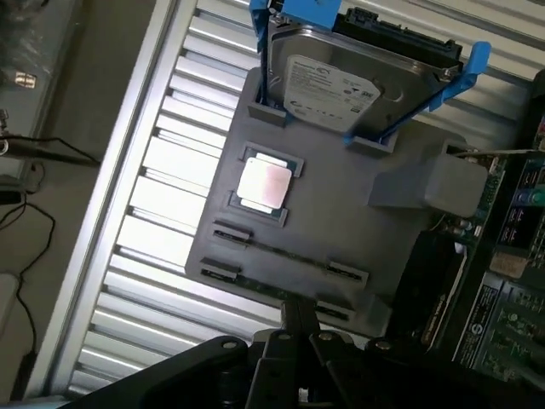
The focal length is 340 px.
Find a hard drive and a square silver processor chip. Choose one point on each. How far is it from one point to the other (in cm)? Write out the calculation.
Hard drive: pixel (352, 78), depth ~ 19.7 cm
Square silver processor chip: pixel (264, 185), depth ~ 30.0 cm
Gap in the image plane ~ 7.8 cm
Depth gap = 30.0 - 19.7 = 10.3 cm
Straight-line distance = sqrt(gap in the image plane**2 + depth gap**2) = sqrt(7.8**2 + 10.3**2) = 12.9 cm
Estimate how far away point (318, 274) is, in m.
0.31
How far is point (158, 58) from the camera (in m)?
0.33
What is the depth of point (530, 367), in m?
0.25
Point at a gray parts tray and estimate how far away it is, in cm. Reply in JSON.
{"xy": [326, 247], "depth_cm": 31.4}
